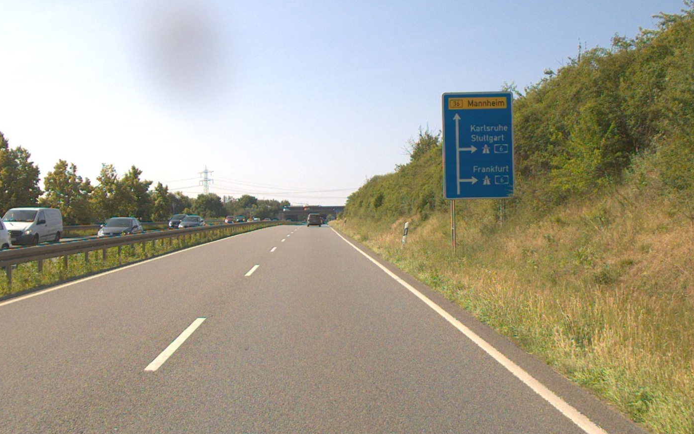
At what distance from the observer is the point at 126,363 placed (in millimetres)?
7962

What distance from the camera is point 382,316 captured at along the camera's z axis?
475 inches

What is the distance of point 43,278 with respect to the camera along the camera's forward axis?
1782cm

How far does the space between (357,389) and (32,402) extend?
8.82 feet

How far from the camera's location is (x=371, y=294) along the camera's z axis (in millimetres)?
15096

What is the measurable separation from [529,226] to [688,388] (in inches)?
758

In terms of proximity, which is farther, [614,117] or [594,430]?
[614,117]

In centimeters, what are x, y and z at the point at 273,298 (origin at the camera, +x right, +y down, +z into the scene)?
(-131, 138, 1424)

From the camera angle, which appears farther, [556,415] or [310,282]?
[310,282]

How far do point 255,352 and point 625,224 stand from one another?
11.7 m

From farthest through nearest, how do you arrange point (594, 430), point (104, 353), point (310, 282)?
point (310, 282) → point (104, 353) → point (594, 430)

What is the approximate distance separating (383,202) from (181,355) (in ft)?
225

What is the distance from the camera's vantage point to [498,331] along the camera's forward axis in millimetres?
10388

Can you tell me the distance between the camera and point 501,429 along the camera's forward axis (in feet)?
19.2

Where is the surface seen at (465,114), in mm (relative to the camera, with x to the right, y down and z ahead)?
(4187, -3457, 28554)

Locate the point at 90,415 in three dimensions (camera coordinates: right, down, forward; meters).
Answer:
(-1.90, 1.41, 5.94)

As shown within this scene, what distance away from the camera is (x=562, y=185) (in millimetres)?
22958

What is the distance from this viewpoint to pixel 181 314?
470 inches

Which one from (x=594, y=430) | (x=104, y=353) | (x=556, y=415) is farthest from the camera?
(x=104, y=353)

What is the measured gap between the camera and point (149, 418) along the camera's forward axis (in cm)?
601

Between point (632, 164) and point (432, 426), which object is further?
point (632, 164)

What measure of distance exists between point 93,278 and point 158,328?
8.58 m

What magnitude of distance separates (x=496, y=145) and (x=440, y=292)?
561 inches
